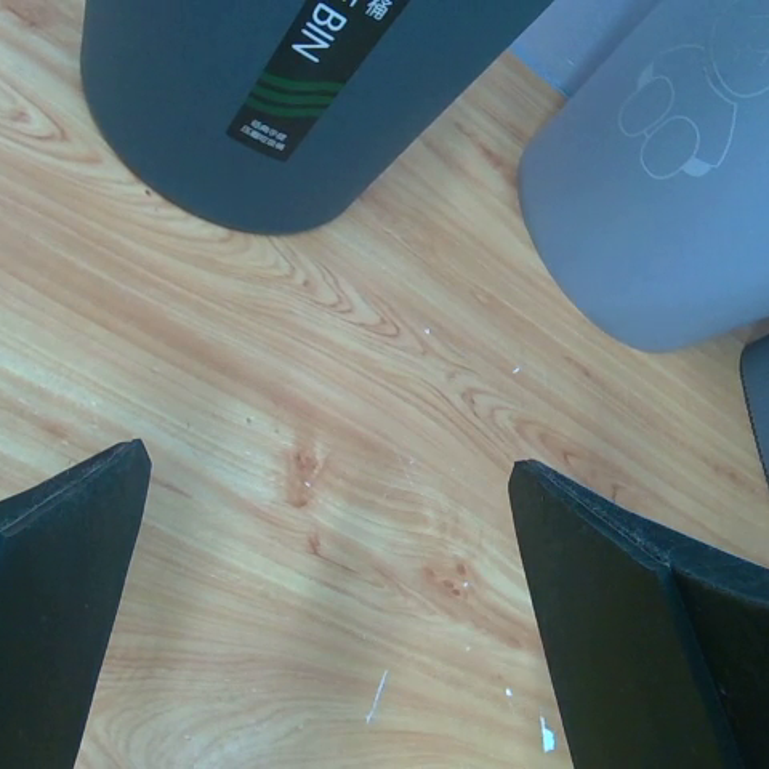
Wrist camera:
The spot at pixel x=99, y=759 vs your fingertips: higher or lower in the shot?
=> lower
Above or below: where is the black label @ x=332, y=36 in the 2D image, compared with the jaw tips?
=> above
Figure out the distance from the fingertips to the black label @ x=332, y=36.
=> 5.6 in
